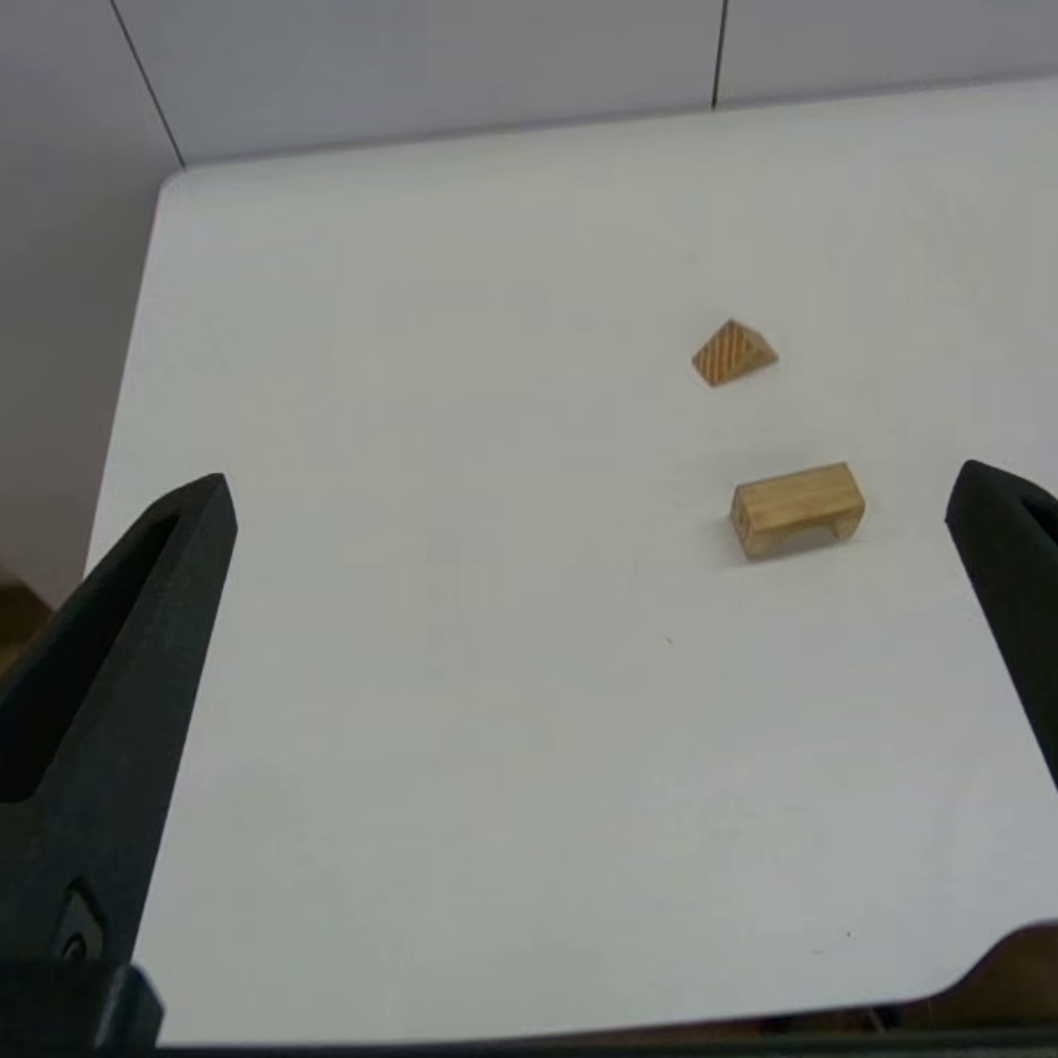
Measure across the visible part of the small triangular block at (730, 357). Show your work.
True span ≈ 4.3 cm
Edges: (703, 380), (759, 334)
Apparent span = √((759 − 703)² + (380 − 334)²) = 72 px
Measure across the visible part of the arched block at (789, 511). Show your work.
True span ≈ 6.5 cm
Edges: (735, 524), (862, 496)
Apparent span = √((862 − 735)² + (524 − 496)²) = 130 px
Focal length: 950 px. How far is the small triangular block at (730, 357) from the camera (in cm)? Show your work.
Depth = focal length × true span / apparent span = 950 × 4.3 / 72 = 56.7 cm
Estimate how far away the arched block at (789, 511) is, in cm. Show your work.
Depth = focal length × true span / apparent span = 950 × 6.5 / 130 = 47.5 cm
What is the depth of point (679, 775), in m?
0.444
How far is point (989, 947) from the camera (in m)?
0.399
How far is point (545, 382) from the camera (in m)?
0.571
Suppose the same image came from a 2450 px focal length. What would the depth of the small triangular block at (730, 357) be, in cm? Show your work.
Depth = focal length × true span / apparent span = 2450 × 4.3 / 72 = 146.3 cm
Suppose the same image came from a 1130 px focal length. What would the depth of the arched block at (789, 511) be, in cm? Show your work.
Depth = focal length × true span / apparent span = 1130 × 6.5 / 130 = 56.5 cm
